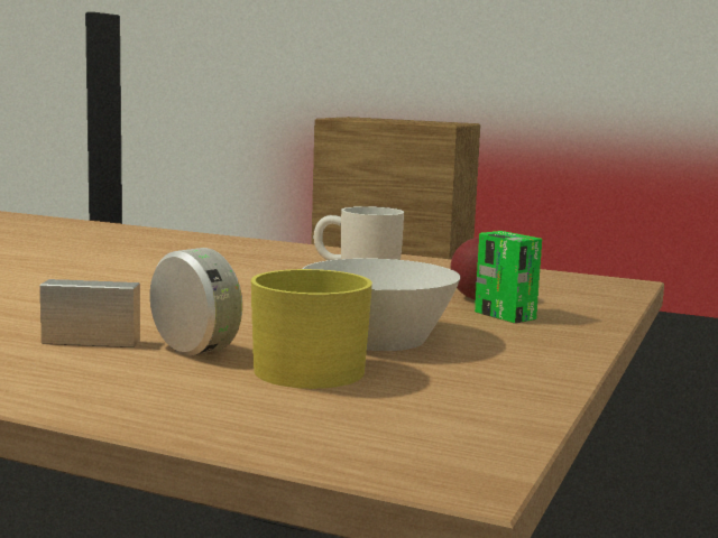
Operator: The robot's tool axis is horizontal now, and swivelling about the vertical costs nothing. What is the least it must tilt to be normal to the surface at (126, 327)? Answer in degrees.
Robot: 0
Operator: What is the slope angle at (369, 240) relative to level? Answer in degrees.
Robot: 89
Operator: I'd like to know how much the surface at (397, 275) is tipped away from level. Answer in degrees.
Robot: 68
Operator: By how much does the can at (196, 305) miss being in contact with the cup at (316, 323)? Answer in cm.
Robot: 1.6
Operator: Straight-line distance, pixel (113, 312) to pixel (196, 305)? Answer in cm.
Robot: 8.3
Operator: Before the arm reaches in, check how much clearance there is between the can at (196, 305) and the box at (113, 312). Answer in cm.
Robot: 1.1
